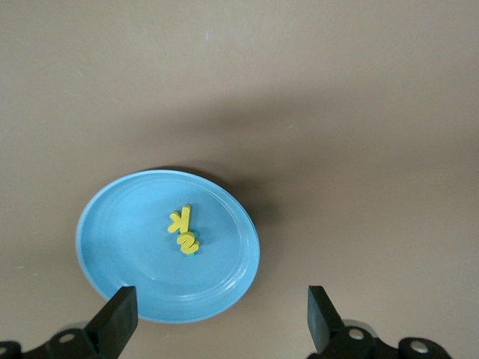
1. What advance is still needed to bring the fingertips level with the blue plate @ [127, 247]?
16.8 centimeters
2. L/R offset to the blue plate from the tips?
12.2 centimeters left
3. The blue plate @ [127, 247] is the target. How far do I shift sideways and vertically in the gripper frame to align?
12.2 centimeters left / 2.7 centimeters down
